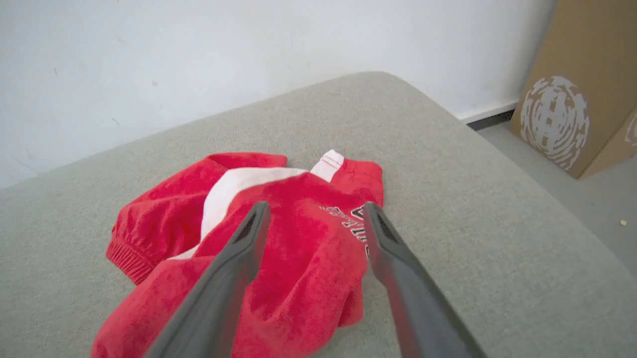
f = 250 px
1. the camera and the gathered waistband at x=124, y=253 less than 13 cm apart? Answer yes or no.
No.
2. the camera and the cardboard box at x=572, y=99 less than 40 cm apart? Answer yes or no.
No.
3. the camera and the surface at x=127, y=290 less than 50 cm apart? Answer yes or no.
Yes.
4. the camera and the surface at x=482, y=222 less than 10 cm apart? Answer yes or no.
No.
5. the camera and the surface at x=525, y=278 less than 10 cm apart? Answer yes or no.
No.
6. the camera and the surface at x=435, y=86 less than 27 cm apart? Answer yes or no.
No.
